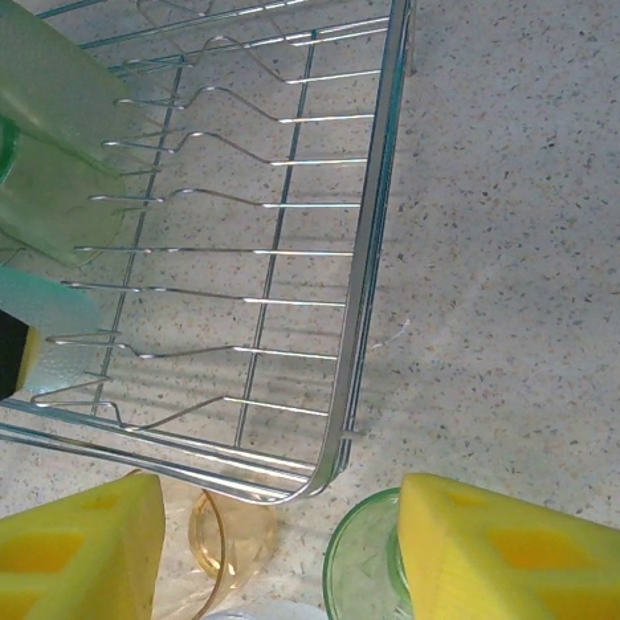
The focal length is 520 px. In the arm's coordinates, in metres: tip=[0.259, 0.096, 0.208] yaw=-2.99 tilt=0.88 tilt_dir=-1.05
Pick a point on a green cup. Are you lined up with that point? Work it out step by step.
Green cup: at (370, 567)
Going straight down, the gripper lands at: (436, 492)
Gap right in the image ≈ -0.017 m
Gap up in the image ≈ -0.026 m
Image right, in the arm's axes = (cos(yaw), sin(yaw)) = (cos(-2.99), sin(-2.99)) = (-0.989, -0.151)
Image up, in the arm's axes = (-sin(yaw), cos(yaw)) = (0.151, -0.989)
Move = gap right × image right + gap up × image up = -0.017 × (-0.989, -0.151) + (-0.026) × (0.151, -0.989) = (0.013, 0.028) m
New position = tip + move = (0.259, 0.096) + (0.013, 0.028) = (0.272, 0.124) m
Distance to move = √(0.013² + 0.028²) = 0.031 m
Lined up (within 0.02 m)? 0.031 ≥ 0.02, so no
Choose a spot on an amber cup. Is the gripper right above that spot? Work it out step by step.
Amber cup: at (231, 534)
Going straight down, the gripper lands at: (436, 492)
Gap right in the image ≈ -0.119 m
Gap up in the image ≈ -0.021 m
Image right, in the arm's axes = (cos(yaw), sin(yaw)) = (cos(-2.99), sin(-2.99)) = (-0.989, -0.151)
Image up, in the arm's axes = (-sin(yaw), cos(yaw)) = (0.151, -0.989)
Move = gap right × image right + gap up × image up = -0.119 × (-0.989, -0.151) + (-0.021) × (0.151, -0.989) = (0.115, 0.039) m
New position = tip + move = (0.259, 0.096) + (0.115, 0.039) = (0.374, 0.135) m
Distance to move = √(0.115² + 0.039²) = 0.121 m
Lined up (within 0.02 m)? 0.121 ≥ 0.02, so no
